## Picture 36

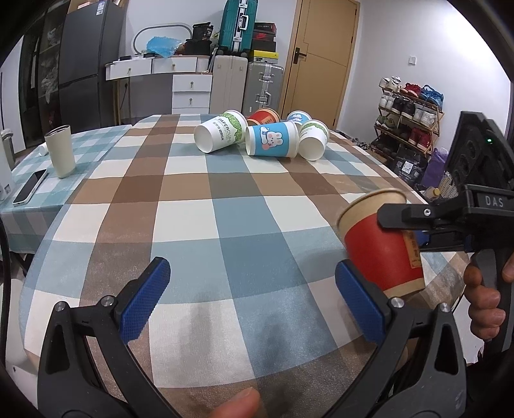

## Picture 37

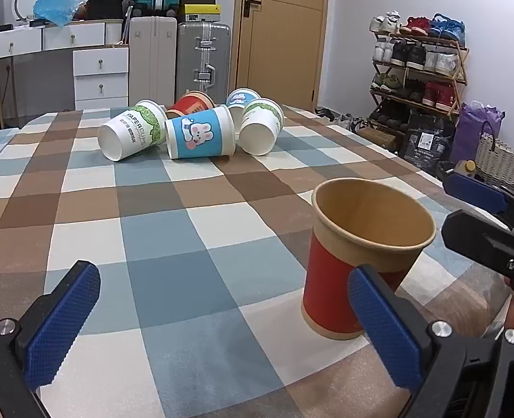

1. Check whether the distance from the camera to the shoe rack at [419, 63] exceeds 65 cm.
yep
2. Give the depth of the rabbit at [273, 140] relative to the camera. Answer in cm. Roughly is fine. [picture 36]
33 cm
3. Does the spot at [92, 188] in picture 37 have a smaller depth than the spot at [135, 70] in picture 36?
yep
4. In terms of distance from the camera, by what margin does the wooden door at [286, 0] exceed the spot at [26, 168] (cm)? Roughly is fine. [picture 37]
188 cm
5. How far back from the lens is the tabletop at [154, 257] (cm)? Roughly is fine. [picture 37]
22 cm
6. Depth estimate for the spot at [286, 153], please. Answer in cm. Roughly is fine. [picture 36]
35 cm
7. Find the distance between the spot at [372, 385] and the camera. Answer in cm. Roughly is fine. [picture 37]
15 cm
